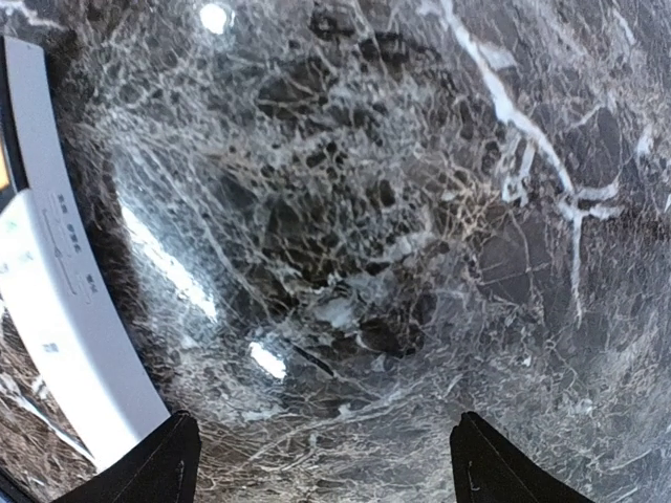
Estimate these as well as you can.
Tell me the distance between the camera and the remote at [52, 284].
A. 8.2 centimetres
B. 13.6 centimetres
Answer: A.
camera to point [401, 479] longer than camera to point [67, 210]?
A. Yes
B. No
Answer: A.
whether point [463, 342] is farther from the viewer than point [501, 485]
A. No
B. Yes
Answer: B.
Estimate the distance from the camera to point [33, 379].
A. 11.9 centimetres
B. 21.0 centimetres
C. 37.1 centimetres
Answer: A.
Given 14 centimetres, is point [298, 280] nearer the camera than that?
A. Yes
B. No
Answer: A.
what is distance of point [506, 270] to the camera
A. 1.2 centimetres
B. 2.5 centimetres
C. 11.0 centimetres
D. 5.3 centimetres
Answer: C.
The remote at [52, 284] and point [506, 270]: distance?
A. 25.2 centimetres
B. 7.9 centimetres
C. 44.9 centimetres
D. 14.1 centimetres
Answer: D.
